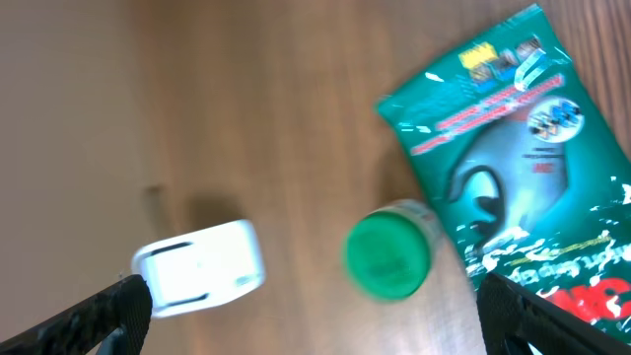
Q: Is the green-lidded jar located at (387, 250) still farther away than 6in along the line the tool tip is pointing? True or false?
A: false
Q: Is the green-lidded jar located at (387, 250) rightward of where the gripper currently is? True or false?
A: true
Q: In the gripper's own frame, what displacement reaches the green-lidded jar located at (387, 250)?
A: right: 2.0in, down: 3.0in and forward: 4.5in
